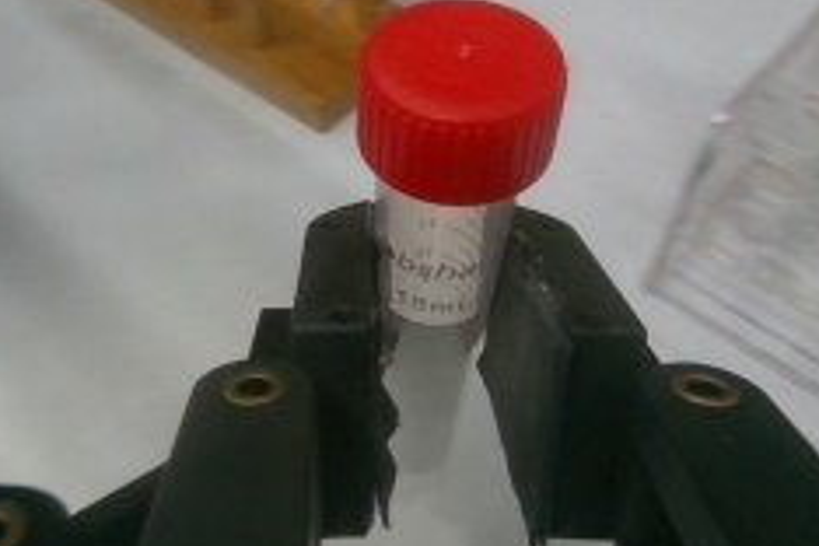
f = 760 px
[request] Which is nearer to the camera, would you say: the wooden rack seen at (274,19) or the red cap seen at (460,61)?
[reply] The red cap
[request] Set the gripper width for the red cap seen at (460,61): how wide is it?
[reply] 0.8 in
